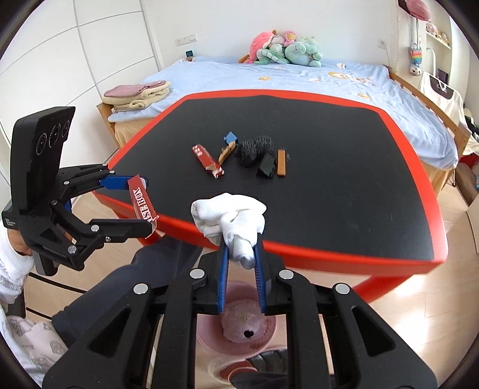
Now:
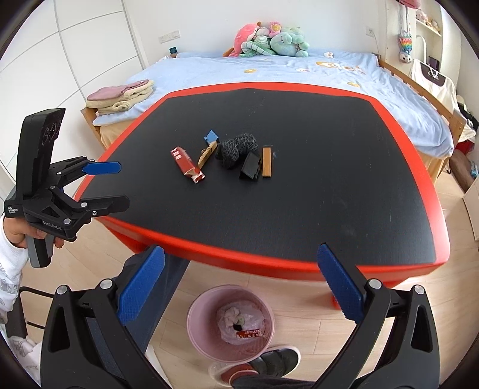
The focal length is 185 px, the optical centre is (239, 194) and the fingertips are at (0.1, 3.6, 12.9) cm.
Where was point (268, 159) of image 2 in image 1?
[283, 161]
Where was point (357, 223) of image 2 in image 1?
[361, 220]
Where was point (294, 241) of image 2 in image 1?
[305, 232]
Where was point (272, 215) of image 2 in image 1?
[286, 209]
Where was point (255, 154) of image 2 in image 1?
[271, 155]
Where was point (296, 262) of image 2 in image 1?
[307, 250]
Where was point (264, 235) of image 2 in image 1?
[278, 226]
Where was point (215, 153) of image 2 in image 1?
[235, 152]
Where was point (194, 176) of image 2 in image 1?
[214, 172]
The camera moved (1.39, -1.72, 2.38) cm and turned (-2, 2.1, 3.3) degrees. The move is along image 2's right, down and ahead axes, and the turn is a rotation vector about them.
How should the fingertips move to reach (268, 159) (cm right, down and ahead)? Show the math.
Same point in image 1: (283, 161)
Lens distortion: small
Without the rotation = (283, 161) rotated by (2, -2.1, -3.3) degrees = (274, 152)
Parallax in y = 152 − 159 = -7 px, too small to triangulate
Estimated depth ≈ 26.2 cm
Right of the camera = (x − centre x) × depth ÷ focal length = (268 − 239) × 26.2 ÷ 185 = 4.1 cm
Down from the camera = (y − centre y) × depth ÷ focal length = (159 − 194) × 26.2 ÷ 185 = -5.0 cm
Offset = (right, down, depth) − fingertips = (4.1, -5.0, 26.2) − (0.1, 3.6, 12.9) = (4.0, -8.6, 13.3) cm
Between the fingers? no
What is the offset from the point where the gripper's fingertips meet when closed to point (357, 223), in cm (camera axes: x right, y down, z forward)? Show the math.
Same point in image 1: (361, 220)
Lens distortion: too large to triangulate
Estimated depth ≈ 18.3 cm
Right of the camera ≈ 13.9 cm
Down from the camera ≈ 3.4 cm
Offset = (right, down, depth) − fingertips = (13.9, 3.4, 18.3) − (0.1, 3.6, 12.9) = (13.8, -0.2, 5.4) cm
Between the fingers? no
